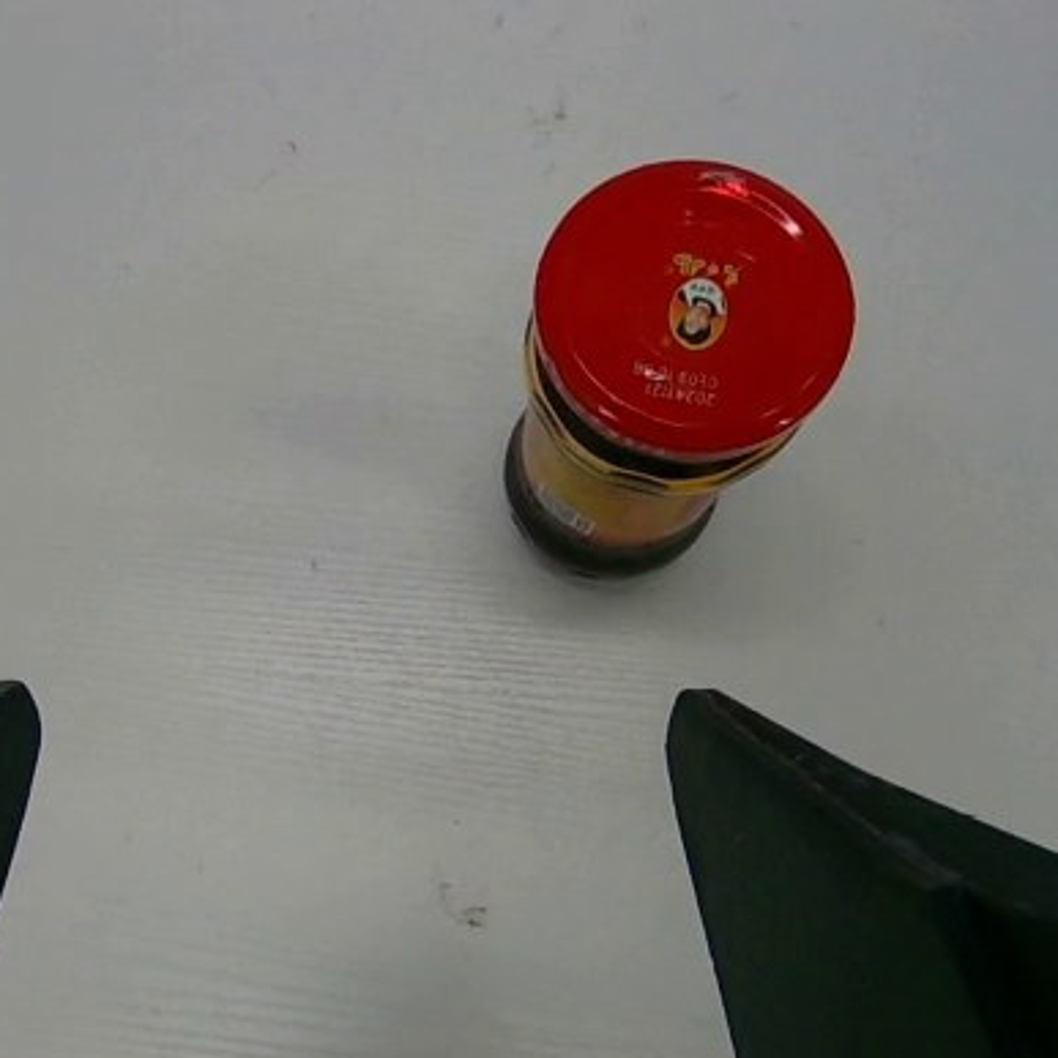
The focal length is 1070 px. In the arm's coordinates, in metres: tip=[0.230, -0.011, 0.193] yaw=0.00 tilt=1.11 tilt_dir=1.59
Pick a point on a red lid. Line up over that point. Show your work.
Red lid: at (695, 310)
Spot straight below the gripper: (397, 779)
Error right in the image ≈ 0.064 m
Error up in the image ≈ 0.085 m
Image right, in the arm's axes = (cos(yaw), sin(yaw)) = (cos(0.00), sin(0.00)) = (1.000, 0.000)
Image up, in the arm's axes = (-sin(yaw), cos(yaw)) = (0.000, 1.000)
Move = error right · image right + error up · image up = 0.064 · (1.000, 0.000) + 0.085 · (0.000, 1.000) = (0.064, 0.085) m
Target = tip + move = (0.230, -0.011) + (0.064, 0.085) = (0.294, 0.074) m
Length of the move = √(0.064² + 0.085²) = 0.106 m
Lined up before moving (within 0.02 m)? 0.106 ≥ 0.02, so no
